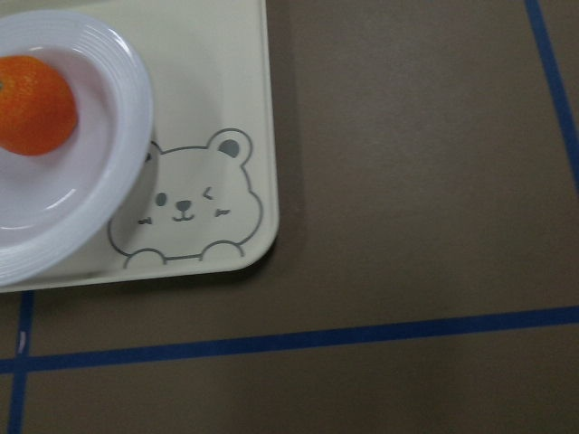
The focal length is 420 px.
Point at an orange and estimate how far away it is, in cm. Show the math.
Position in the image: (39, 117)
Edges: (38, 60), (38, 154)
Apparent size = 154 − 60 = 94 px
True size ≈ 6.9 cm
Depth = focal length × true size ÷ apparent size = 420 × 6.9 ÷ 94 = 30.8 cm
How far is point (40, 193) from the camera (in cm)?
32.4
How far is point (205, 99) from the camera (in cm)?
32.9
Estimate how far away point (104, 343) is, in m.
0.289
